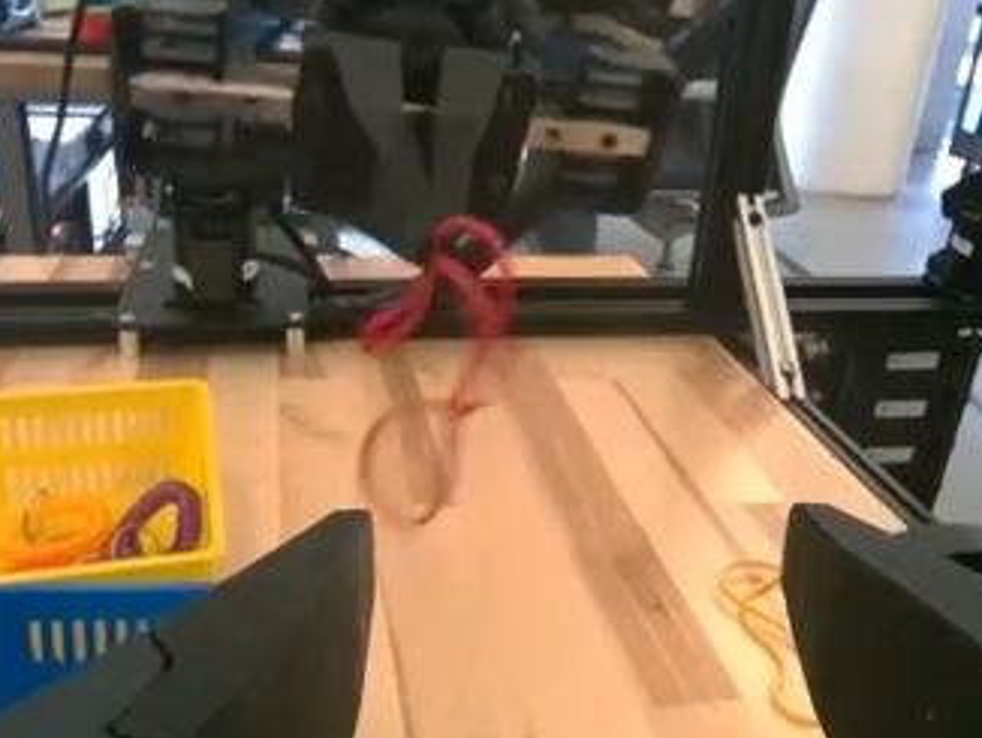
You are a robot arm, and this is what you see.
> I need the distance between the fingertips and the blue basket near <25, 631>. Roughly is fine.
284 mm
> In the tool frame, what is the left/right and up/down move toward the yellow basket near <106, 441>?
left by 201 mm, down by 131 mm
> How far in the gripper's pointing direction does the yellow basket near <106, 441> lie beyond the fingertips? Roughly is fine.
330 mm
